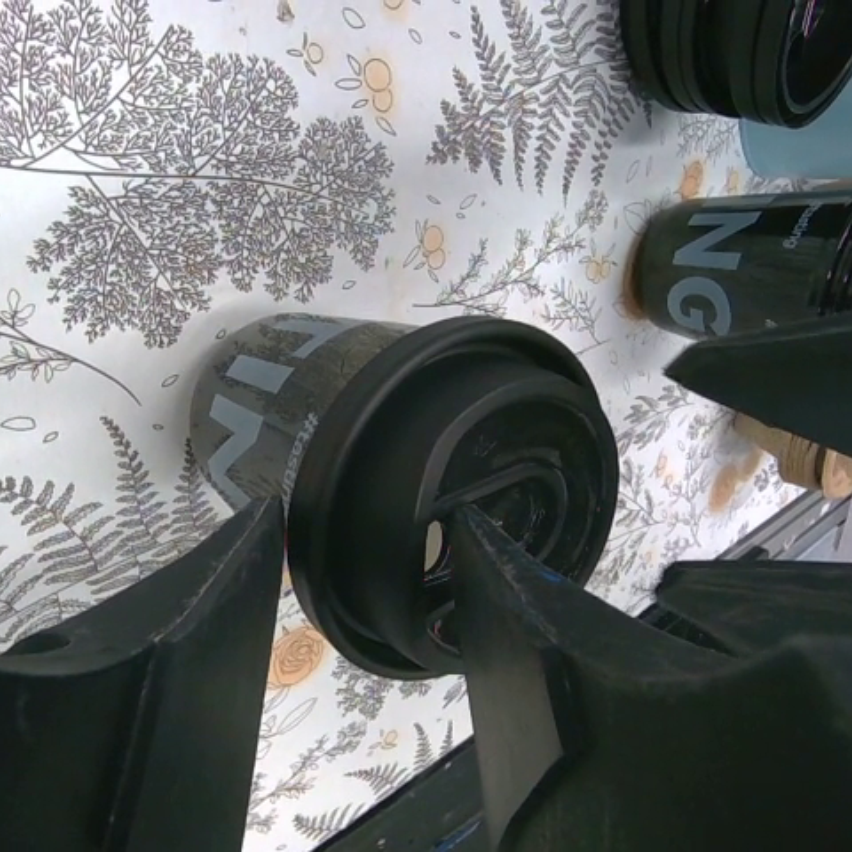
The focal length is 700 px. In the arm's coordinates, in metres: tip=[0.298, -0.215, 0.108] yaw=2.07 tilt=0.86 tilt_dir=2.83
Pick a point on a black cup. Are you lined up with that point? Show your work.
Black cup: pixel (380, 426)
Going straight down, the gripper lands at: (233, 446)
Gap right in the picture ≈ 0.000 m
Gap up in the picture ≈ 0.021 m
Picture right, in the arm's axes = (cos(yaw), sin(yaw)) = (cos(2.07), sin(2.07)) = (-0.479, 0.878)
Picture up, in the arm's axes = (-sin(yaw), cos(yaw)) = (-0.878, -0.479)
Move = gap right * picture right + gap up * picture up = 0.000 * (-0.479, 0.878) + 0.021 * (-0.878, -0.479) = (-0.018, -0.010) m
New position = tip + move = (0.298, -0.215) + (-0.018, -0.010) = (0.280, -0.225) m
Distance to move = sqrt((-0.018)^2 + (-0.010)^2) = 0.021 m
Lined up (within 0.02 m)? 0.021 >= 0.02, so no
